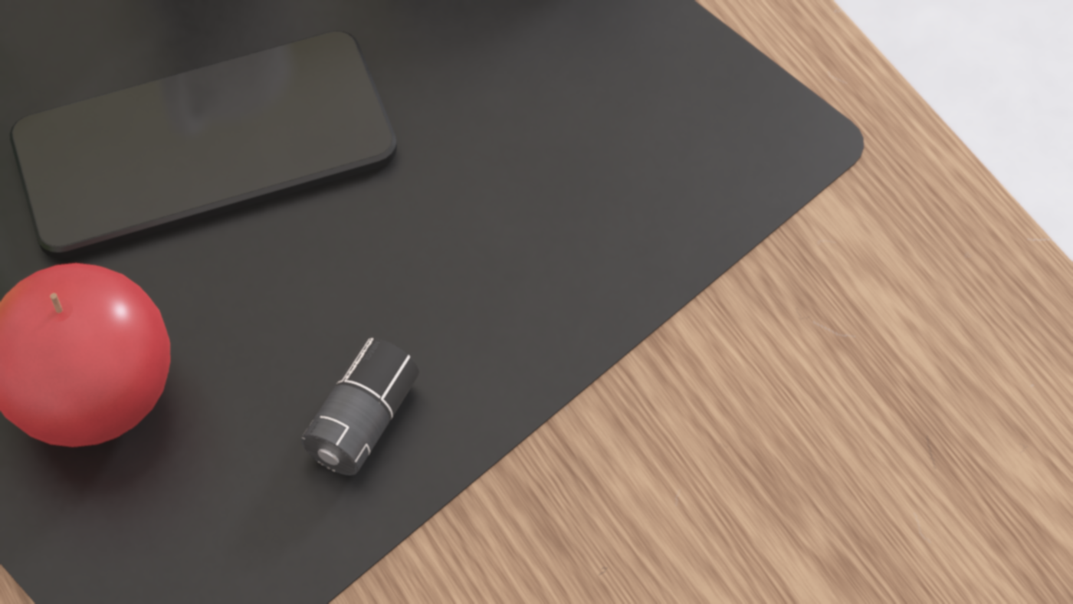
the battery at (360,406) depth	78.9 cm
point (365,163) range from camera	87.5 cm
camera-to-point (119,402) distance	77.1 cm
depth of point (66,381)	75.9 cm
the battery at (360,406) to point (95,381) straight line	10.3 cm
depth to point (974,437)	80.9 cm
